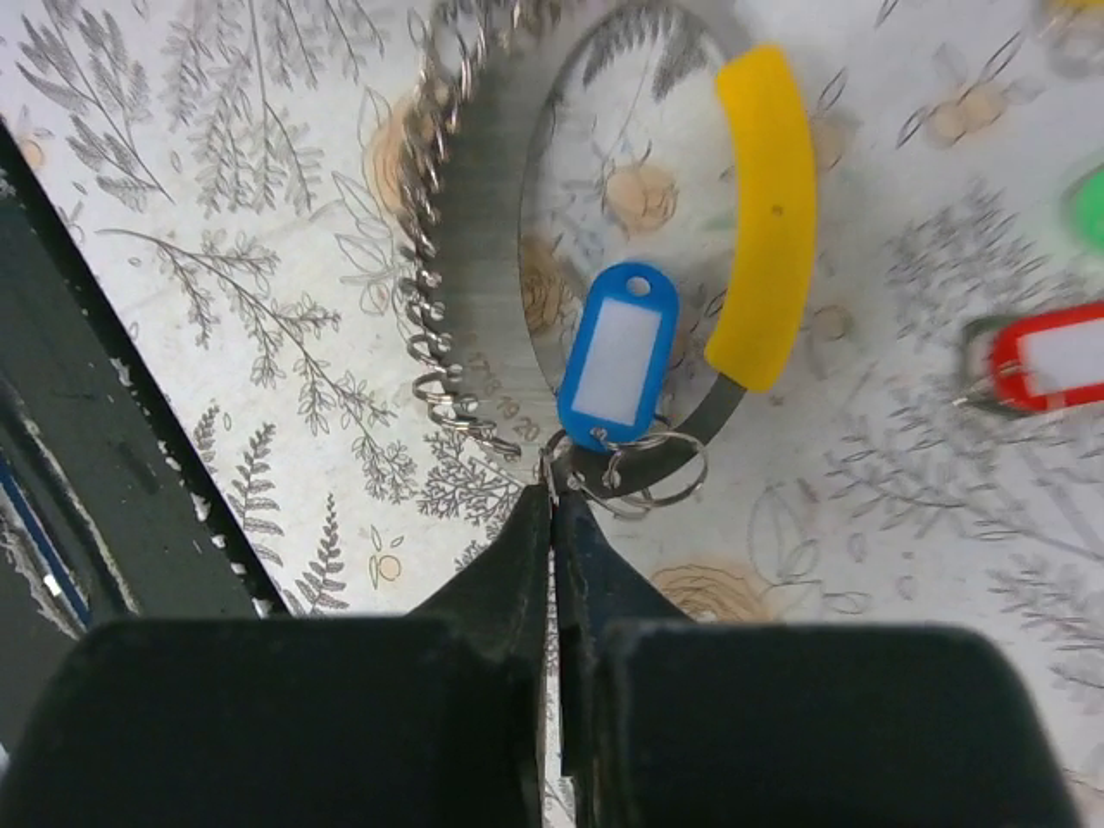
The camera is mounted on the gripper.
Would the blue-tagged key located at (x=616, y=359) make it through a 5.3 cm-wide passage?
yes
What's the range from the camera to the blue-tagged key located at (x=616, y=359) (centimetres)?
~14.7 cm
